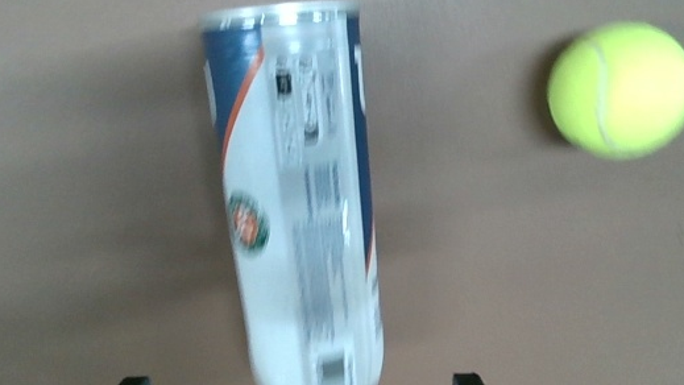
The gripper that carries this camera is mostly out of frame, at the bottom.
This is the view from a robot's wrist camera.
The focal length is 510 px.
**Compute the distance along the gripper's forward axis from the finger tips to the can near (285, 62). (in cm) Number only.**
6

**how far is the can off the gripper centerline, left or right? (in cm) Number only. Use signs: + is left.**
1

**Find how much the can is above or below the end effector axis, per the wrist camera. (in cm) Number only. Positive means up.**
11

